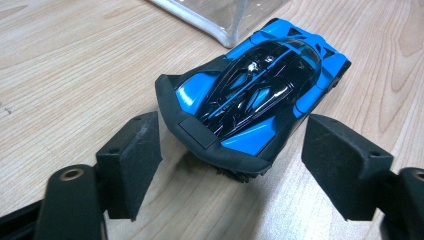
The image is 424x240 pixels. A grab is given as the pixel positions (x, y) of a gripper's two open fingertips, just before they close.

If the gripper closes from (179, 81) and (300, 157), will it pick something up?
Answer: Yes

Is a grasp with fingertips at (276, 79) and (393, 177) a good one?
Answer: No

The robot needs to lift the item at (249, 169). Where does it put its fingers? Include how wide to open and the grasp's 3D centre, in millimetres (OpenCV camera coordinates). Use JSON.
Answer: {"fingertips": [[217, 56], [315, 145]], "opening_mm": 89, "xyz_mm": [32, -16, 142]}

